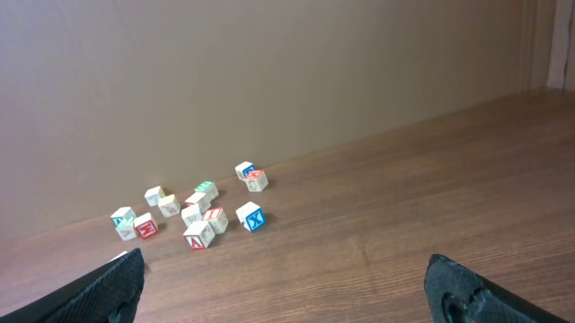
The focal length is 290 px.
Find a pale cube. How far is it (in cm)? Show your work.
Pixel: (199, 234)
Opposite edges: (189, 245), (209, 225)
Apparent size = √((209 − 189)² + (245 − 225)²) = 28 px
Real size ≈ 4.4 cm
Distance = focal length × real size ÷ apparent size = 290 × 4.4 ÷ 28 = 45.6 cm
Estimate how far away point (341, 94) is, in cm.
59.3
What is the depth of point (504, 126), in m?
0.501
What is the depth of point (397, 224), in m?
0.364
